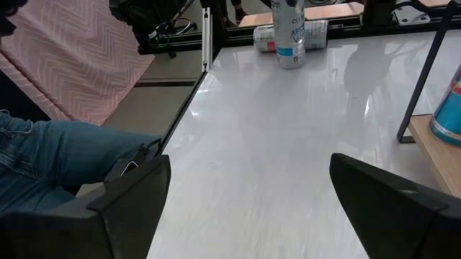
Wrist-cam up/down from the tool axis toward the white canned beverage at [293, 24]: up
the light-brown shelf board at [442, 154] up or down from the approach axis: down
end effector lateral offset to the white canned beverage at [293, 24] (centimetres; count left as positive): -11
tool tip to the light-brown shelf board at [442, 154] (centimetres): 26
